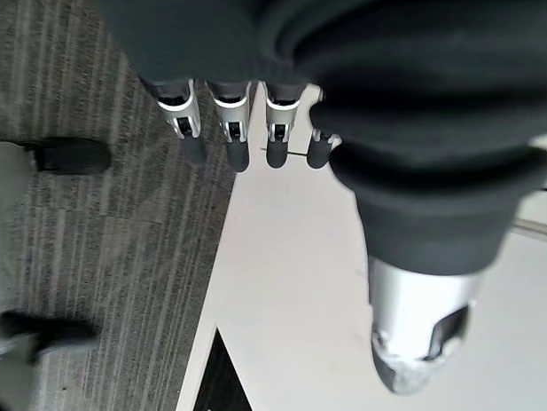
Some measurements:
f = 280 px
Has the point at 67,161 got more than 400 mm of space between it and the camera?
Yes.
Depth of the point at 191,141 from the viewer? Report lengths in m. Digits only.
0.147
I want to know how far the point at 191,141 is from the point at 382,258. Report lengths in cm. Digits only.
12.1
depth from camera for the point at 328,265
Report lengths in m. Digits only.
0.331
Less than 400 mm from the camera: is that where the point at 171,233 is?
No.
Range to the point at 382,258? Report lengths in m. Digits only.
0.057
